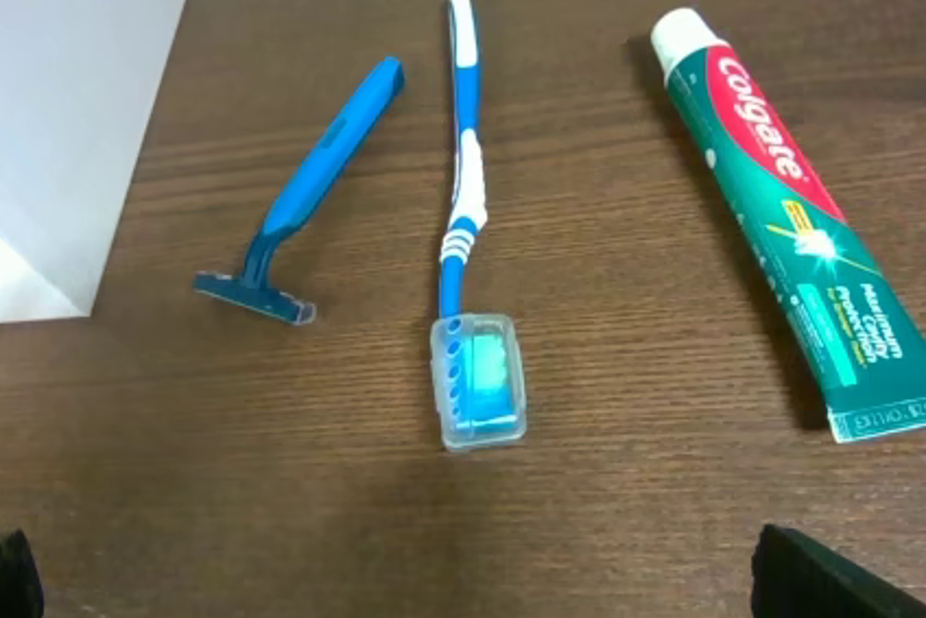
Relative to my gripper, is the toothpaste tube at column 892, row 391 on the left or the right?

right

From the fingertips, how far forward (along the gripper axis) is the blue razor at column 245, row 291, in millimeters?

141

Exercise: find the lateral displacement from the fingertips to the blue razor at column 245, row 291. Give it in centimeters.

4.4 left

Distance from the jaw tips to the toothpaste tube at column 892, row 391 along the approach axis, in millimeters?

74

